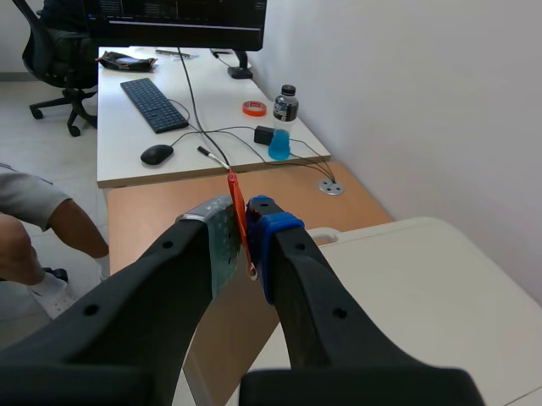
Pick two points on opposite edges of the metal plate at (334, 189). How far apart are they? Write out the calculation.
Actual size: about 7.2 cm
Edges: (318, 184), (343, 191)
Apparent size = sqrt((343 - 318)^2 + (191 - 184)^2) = 26 px
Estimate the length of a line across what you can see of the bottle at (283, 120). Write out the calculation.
Actual size: about 22.0 cm
Edges: (276, 159), (290, 85)
Apparent size = sqrt((290 - 276)^2 + (159 - 85)^2) = 75 px
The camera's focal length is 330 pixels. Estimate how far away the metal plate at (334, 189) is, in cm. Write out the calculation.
Distance = focal length * actual size / apparent size = 330 * 7.2 / 26 = 91.4 cm
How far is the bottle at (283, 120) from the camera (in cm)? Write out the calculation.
Distance = focal length * actual size / apparent size = 330 * 22.0 / 75 = 96.8 cm
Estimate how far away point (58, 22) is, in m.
1.820
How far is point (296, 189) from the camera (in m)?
0.920
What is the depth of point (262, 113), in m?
1.195
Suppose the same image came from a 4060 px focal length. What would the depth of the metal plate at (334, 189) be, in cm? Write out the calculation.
Distance = focal length * actual size / apparent size = 4060 * 7.2 / 26 = 1124.3 cm
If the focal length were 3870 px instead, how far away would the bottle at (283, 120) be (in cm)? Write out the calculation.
Distance = focal length * actual size / apparent size = 3870 * 22.0 / 75 = 1135.2 cm
